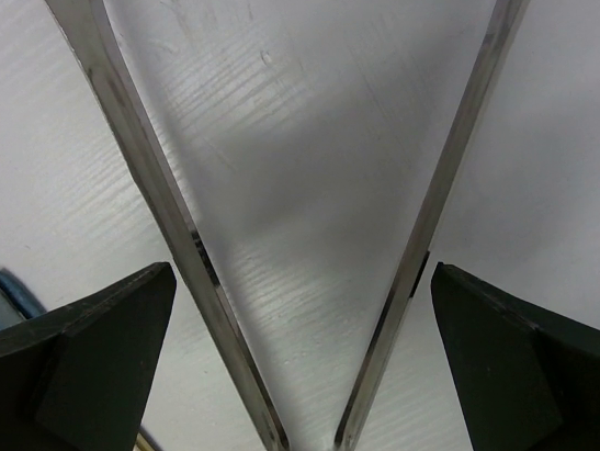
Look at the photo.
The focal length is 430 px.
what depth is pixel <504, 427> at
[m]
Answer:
0.096 m
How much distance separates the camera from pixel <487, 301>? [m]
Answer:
0.105 m
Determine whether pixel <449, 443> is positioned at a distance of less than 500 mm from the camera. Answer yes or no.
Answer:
Yes
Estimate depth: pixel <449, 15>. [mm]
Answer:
135 mm
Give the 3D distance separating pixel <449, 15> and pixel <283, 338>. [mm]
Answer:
131 mm
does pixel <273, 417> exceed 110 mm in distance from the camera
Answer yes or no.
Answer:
Yes
